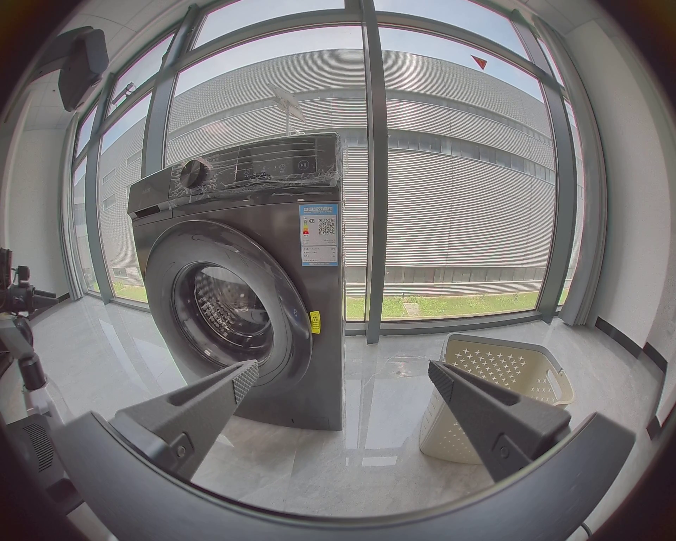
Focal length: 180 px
depth order the point at (436, 331) vs the point at (486, 243) - farther	the point at (436, 331)
farther one between the cream perforated laundry basket located at (494, 377) and the point at (207, 209)	the cream perforated laundry basket located at (494, 377)
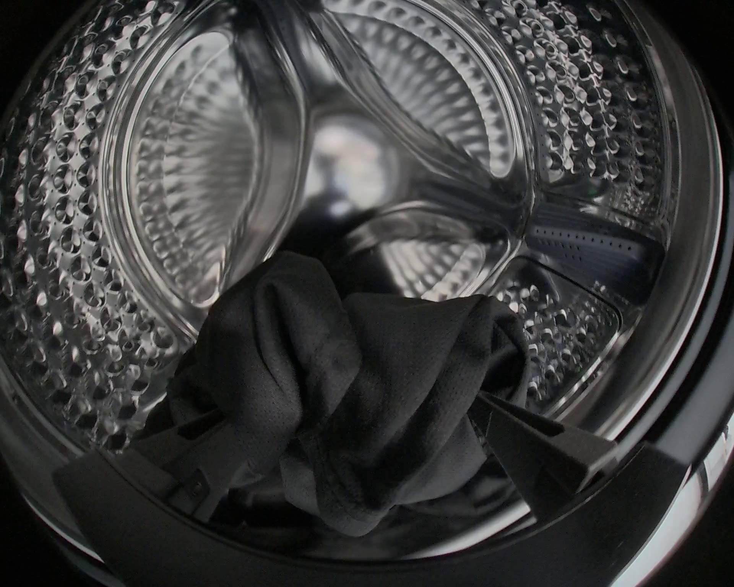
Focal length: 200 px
depth order the point at (443, 204) vs the point at (296, 143) - farther	the point at (443, 204)
farther one between the point at (432, 276) and the point at (294, 222)	the point at (432, 276)
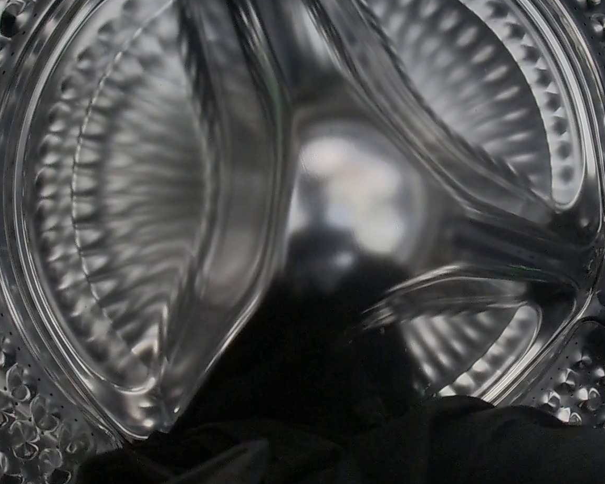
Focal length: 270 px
depth order the point at (185, 82) vs the point at (510, 275) - farther	the point at (510, 275)
farther one between the point at (550, 141) and the point at (226, 118)	the point at (550, 141)
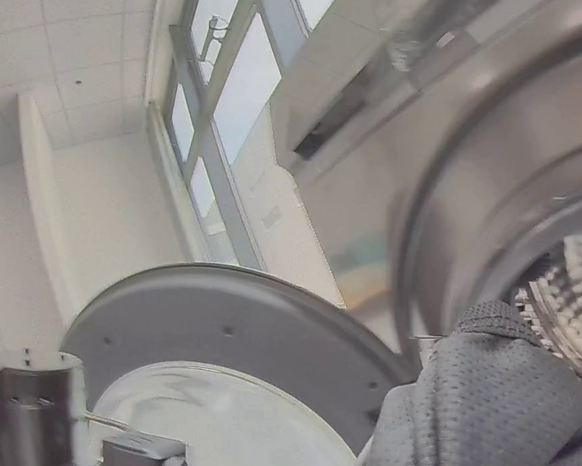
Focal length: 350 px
depth order the point at (347, 375) vs the point at (228, 177) - farther	the point at (228, 177)
farther one between the point at (151, 216) and the point at (468, 246)	the point at (151, 216)
